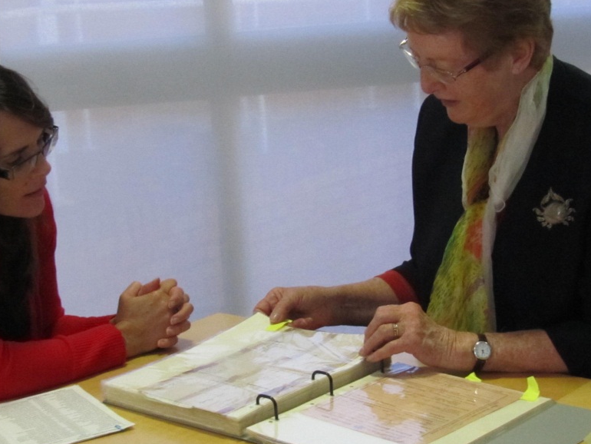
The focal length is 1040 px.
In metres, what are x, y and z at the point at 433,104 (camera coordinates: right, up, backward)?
(0.28, 0.24, -2.15)

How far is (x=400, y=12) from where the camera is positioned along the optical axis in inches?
72.6

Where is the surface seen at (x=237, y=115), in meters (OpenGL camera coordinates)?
(-0.19, 0.35, -3.50)

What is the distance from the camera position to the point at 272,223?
359 cm

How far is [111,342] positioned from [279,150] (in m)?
1.77

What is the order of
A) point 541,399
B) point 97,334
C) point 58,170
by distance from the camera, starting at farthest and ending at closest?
point 58,170 > point 97,334 > point 541,399

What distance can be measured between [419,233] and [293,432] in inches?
32.0

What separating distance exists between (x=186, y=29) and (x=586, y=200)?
193 centimetres

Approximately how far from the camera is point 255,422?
1.50 meters

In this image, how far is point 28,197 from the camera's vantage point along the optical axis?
194cm

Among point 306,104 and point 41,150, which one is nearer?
point 41,150

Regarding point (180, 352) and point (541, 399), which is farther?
point (180, 352)

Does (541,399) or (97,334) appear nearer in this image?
(541,399)

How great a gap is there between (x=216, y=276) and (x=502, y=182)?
6.11 feet

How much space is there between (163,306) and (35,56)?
5.27 ft

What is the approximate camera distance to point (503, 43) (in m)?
1.81

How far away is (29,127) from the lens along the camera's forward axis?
1.87m

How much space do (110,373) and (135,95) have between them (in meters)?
1.70

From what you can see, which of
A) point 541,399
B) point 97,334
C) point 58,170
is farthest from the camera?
point 58,170

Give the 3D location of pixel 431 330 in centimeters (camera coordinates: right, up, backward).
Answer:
(22, -18, -167)

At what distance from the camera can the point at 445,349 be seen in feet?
5.45

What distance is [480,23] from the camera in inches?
69.8

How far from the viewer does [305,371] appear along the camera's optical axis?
166 cm
